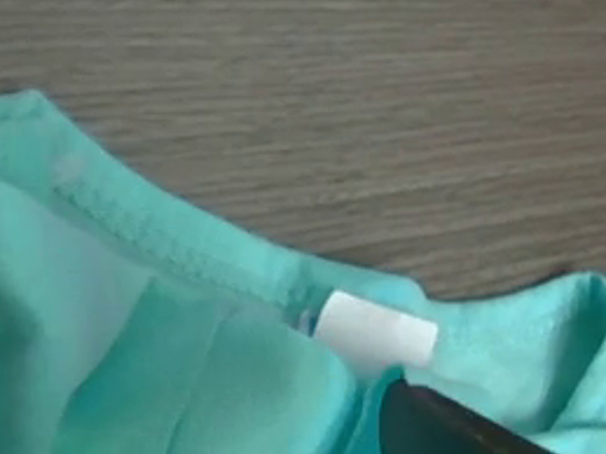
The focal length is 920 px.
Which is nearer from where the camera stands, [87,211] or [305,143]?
[87,211]

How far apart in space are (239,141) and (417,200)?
54mm

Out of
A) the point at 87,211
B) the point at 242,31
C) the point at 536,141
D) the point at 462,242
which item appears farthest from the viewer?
the point at 536,141

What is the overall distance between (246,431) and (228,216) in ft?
0.16

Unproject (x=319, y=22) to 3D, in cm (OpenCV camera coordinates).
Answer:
(0.3, -4.6, 21.7)

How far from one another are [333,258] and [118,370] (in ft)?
0.23

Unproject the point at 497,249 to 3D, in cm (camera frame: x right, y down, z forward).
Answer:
(4.9, 0.6, 24.9)

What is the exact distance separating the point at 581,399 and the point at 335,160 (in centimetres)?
9.5

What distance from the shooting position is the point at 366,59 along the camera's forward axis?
22.5 cm

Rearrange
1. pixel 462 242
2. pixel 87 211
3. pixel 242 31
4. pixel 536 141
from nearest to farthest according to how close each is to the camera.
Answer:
1. pixel 87 211
2. pixel 242 31
3. pixel 462 242
4. pixel 536 141

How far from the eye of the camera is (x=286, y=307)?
199mm

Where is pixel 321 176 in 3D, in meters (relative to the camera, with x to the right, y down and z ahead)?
(0.004, -0.011, 0.213)

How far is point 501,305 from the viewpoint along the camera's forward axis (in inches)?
9.68

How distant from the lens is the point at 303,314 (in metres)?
0.20

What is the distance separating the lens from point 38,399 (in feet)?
0.47

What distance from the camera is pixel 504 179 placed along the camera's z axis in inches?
9.96

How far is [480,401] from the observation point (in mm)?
235

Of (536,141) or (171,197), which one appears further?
(536,141)

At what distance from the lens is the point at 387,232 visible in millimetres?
225

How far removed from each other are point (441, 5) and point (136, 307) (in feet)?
0.40

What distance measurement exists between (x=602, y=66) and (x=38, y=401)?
204 millimetres

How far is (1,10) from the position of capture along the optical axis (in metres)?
0.17

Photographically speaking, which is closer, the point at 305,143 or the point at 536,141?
the point at 305,143
